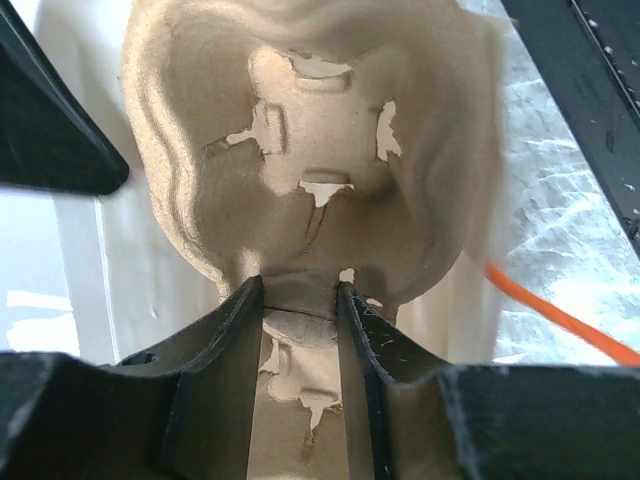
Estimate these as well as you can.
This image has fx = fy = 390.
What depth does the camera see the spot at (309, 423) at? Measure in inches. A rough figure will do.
Estimated at 8 inches.
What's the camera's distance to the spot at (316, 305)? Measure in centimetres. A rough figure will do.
14 centimetres.
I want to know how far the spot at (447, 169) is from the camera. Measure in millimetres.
Approximately 112 millimetres.
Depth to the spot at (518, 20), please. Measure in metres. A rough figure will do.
Maybe 0.28 metres.
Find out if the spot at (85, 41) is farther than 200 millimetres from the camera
Yes.
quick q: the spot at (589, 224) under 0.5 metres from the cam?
Yes.
